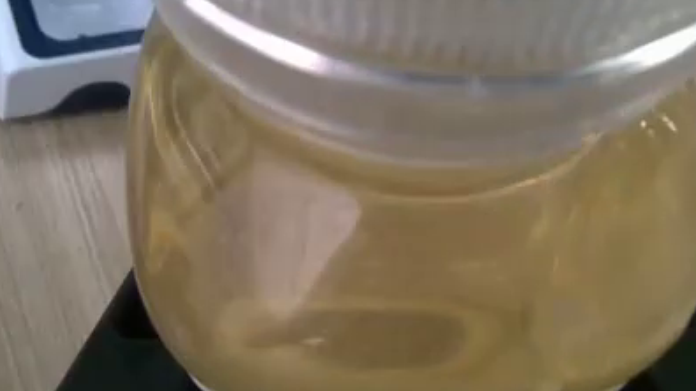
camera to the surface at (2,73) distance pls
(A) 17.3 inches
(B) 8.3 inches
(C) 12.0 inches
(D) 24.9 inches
(C)
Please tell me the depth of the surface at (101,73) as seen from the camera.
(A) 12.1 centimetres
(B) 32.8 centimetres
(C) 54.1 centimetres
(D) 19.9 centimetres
(B)
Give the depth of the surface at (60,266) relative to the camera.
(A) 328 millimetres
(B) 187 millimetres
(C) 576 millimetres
(A)
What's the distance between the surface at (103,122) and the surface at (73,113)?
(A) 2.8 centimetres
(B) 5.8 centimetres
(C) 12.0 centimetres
(A)
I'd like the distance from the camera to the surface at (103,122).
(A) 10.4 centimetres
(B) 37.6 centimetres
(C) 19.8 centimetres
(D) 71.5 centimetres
(B)
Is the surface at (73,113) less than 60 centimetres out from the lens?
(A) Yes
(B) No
(A)
